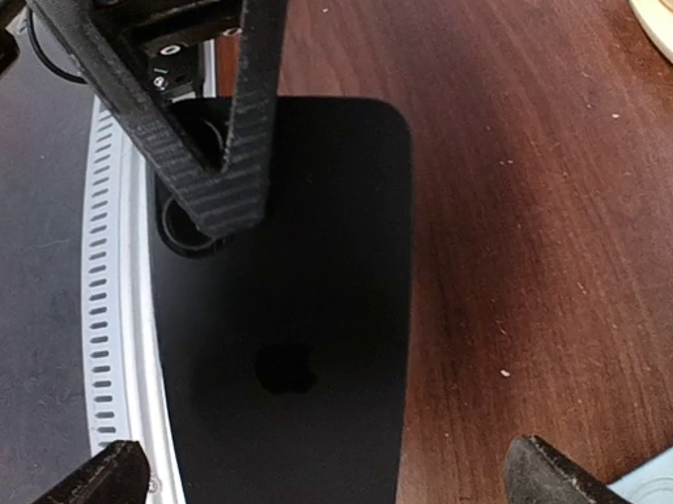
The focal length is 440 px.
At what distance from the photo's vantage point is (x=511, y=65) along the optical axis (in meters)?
0.288

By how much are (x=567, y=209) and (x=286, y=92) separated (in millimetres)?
216

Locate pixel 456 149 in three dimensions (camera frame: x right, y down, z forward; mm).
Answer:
(79, -67, 279)

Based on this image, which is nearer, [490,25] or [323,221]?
[323,221]

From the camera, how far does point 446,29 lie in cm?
30.8

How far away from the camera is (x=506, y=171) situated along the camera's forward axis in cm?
26.8

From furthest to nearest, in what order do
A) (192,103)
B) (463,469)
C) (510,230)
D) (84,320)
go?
(84,320) > (510,230) > (463,469) > (192,103)

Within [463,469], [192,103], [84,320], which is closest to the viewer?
[192,103]

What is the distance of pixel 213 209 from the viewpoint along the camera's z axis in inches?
3.96

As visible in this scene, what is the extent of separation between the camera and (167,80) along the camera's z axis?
0.336 m

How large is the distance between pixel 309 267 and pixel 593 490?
85mm

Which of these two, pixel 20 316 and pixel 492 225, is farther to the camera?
pixel 20 316

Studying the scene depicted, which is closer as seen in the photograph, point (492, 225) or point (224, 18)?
point (224, 18)

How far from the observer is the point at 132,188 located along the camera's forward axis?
320 millimetres

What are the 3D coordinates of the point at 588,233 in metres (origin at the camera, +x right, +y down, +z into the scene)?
(0.157, -0.011, 0.246)

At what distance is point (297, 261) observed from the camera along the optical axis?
4.51 inches

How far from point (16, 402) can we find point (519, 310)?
38.7 cm

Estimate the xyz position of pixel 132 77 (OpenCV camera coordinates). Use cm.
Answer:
(-4.5, -3.9, 8.6)

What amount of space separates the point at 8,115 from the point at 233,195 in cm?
47.6

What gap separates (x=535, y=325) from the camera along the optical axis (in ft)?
0.785

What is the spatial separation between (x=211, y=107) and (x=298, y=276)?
4.9cm

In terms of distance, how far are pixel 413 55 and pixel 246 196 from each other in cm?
25.7

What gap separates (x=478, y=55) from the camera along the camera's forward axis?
29.6 cm
